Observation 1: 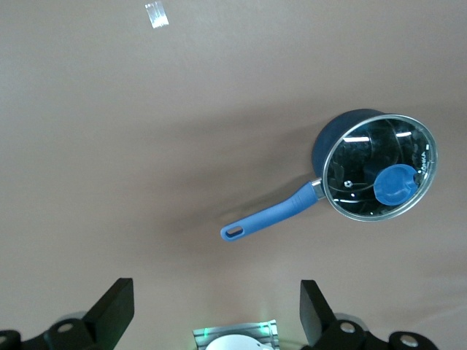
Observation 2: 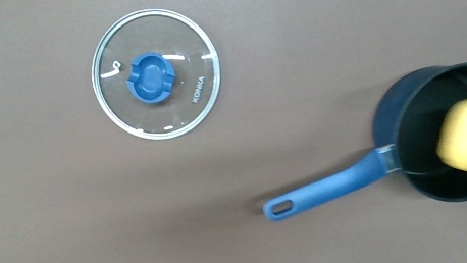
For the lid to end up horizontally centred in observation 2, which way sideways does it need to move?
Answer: right
